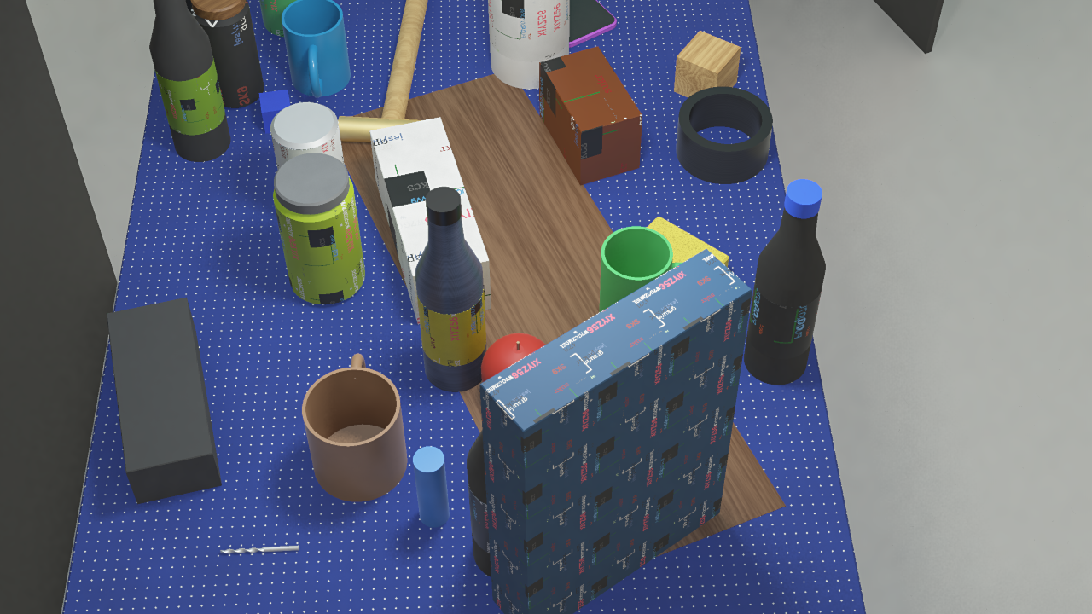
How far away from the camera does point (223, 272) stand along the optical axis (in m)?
1.59

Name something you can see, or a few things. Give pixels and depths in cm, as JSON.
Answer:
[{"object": "box", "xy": [589, 115], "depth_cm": 162.4}, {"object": "block", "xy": [705, 65], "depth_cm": 171.2}]

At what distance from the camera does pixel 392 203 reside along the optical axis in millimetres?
1553

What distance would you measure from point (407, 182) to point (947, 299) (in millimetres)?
1153

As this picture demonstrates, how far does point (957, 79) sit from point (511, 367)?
183.8cm

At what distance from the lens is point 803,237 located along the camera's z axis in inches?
53.71

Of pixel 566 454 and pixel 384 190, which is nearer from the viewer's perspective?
pixel 566 454

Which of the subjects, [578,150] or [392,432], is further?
[578,150]

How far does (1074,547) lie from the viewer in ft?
7.08

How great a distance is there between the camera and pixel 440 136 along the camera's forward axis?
1613 millimetres

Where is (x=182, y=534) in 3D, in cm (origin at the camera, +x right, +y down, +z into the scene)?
(-32.0, 20.0, 140.0)

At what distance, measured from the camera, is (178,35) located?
1.57 metres

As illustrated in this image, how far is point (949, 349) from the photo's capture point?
7.802 ft

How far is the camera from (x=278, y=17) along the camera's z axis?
5.878ft

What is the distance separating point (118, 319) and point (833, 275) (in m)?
1.30

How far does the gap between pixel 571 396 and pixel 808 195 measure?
343 mm

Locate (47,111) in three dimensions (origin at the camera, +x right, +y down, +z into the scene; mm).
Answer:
(-663, -260, 2121)

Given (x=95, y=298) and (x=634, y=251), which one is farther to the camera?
(x=95, y=298)
